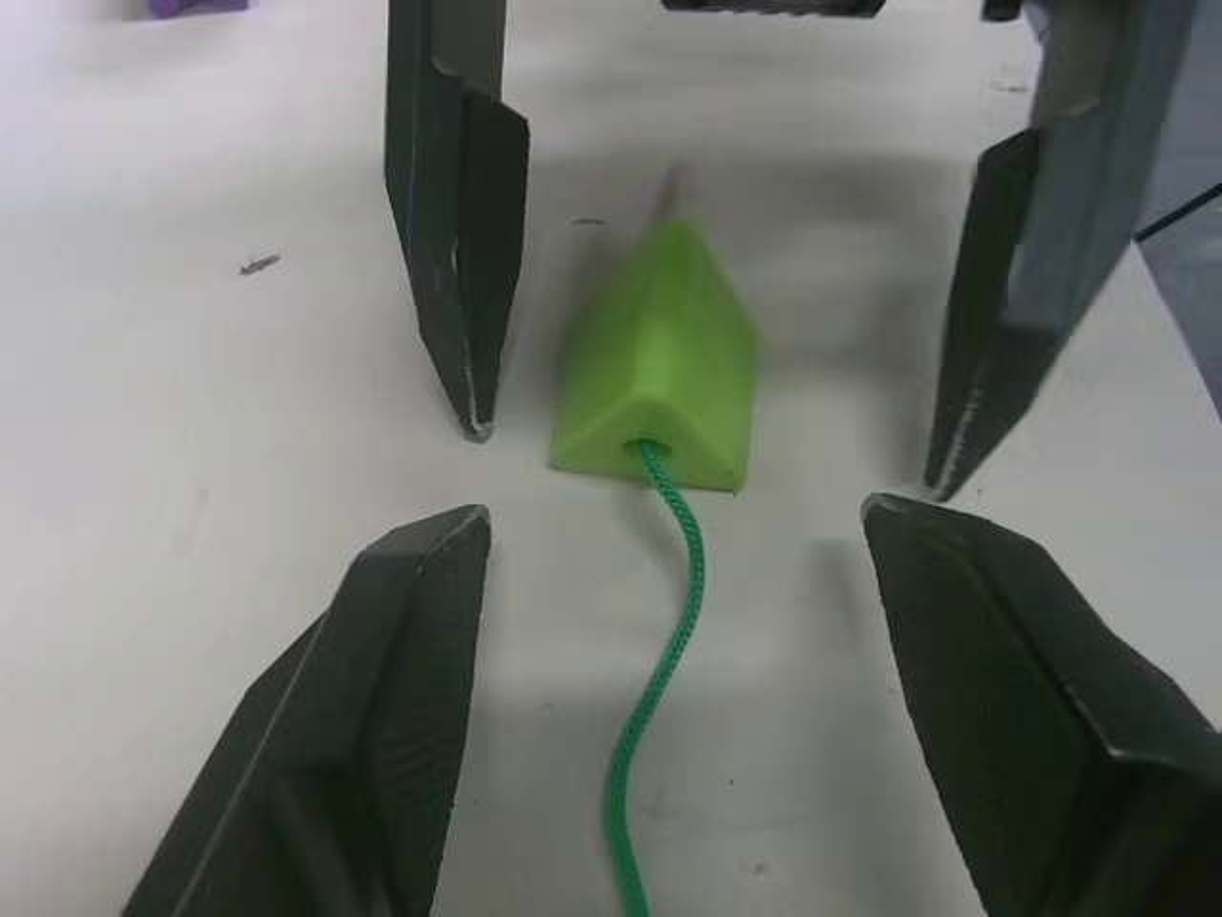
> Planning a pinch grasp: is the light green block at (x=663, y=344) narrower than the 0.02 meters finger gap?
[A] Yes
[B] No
[B]
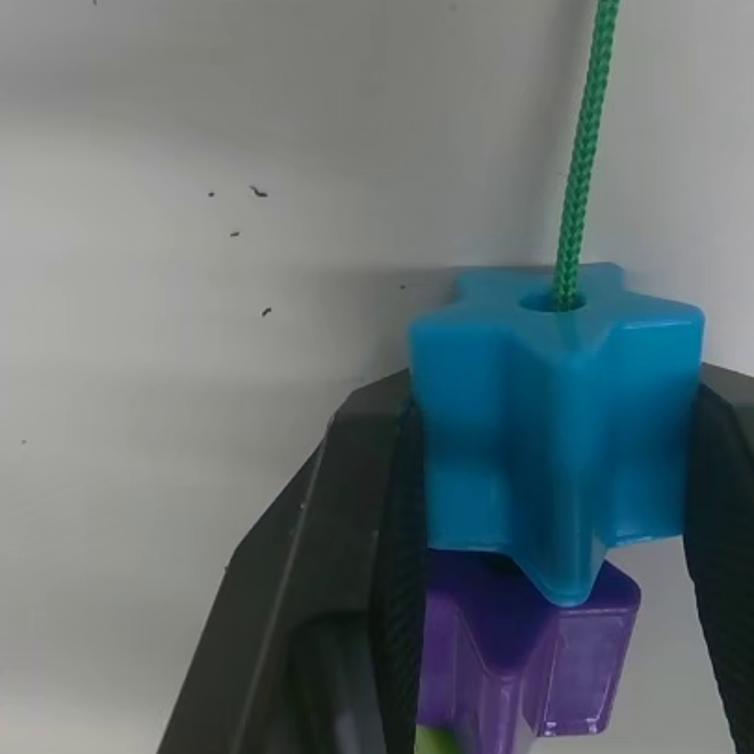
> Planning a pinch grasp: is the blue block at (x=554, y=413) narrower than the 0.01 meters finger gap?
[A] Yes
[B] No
[B]
